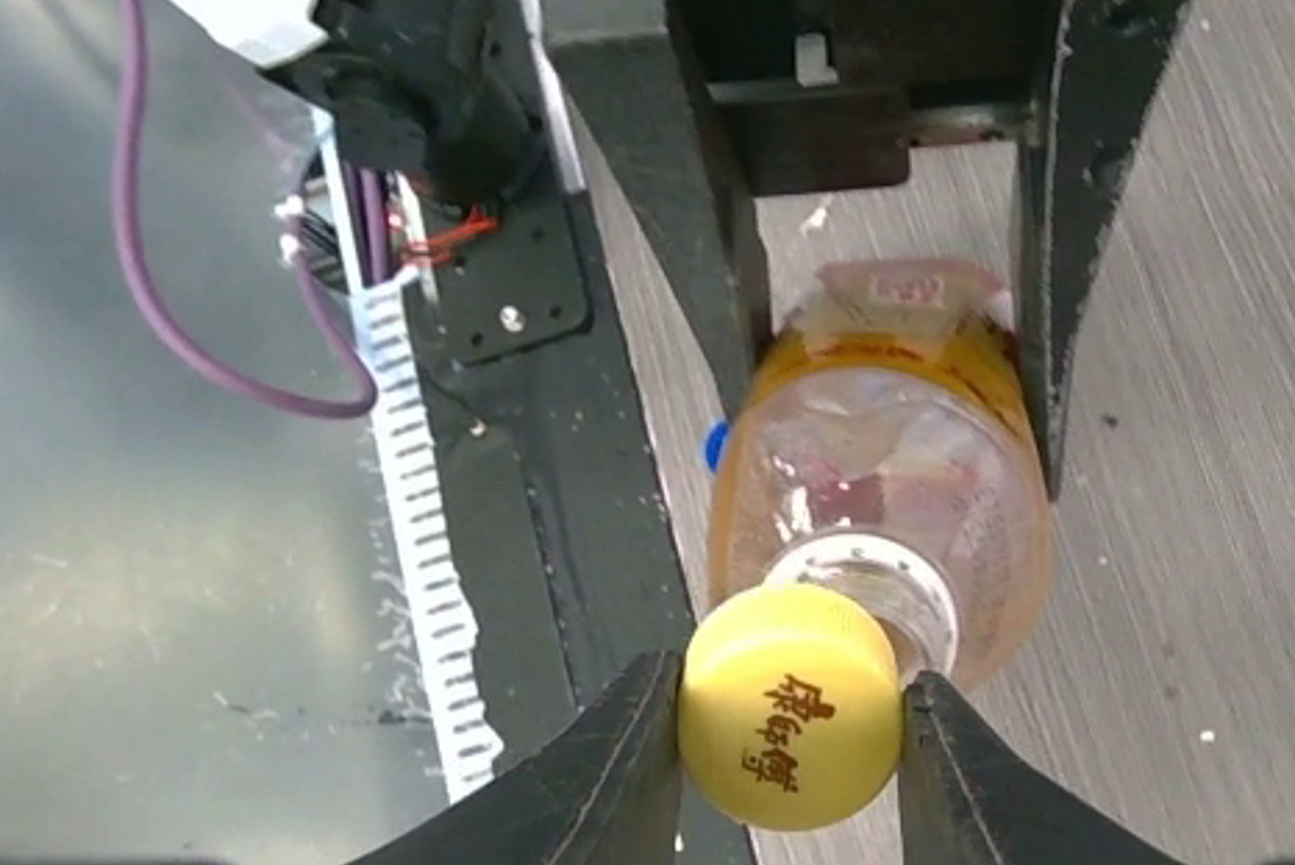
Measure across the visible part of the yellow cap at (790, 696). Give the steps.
True size ≈ 3.1 cm
Edge pixels: (790, 585), (790, 830)
Apparent size = 830 − 585 = 245 px
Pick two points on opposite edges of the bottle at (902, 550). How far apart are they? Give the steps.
True size ≈ 6.1 cm
Edge pixels: (711, 520), (1049, 574)
Apparent size = √((1049 − 711)² + (574 − 520)²) = 342 px
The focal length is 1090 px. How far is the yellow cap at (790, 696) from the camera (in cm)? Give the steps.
Distance = focal length × true size / apparent size = 1090 × 3.1 / 245 = 13.8 cm
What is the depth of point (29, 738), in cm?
52.2
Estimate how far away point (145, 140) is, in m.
0.561
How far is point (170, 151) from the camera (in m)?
0.557
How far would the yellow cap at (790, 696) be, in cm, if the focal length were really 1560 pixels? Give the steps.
Distance = focal length × true size / apparent size = 1560 × 3.1 / 245 = 19.7 cm
